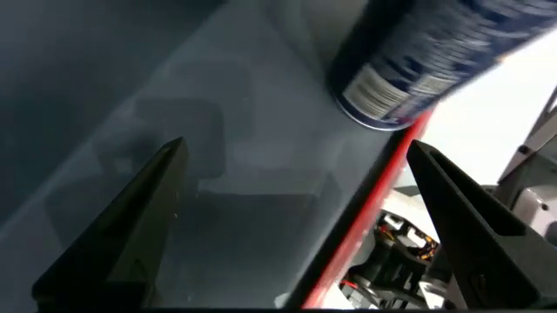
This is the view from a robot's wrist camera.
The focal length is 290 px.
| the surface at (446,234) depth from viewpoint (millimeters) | 102 |
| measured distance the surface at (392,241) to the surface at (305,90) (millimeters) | 953 |
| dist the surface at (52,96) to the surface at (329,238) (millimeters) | 175 |
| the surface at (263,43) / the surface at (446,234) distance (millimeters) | 149 |
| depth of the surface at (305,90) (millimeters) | 180 |
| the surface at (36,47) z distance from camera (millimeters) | 167 |
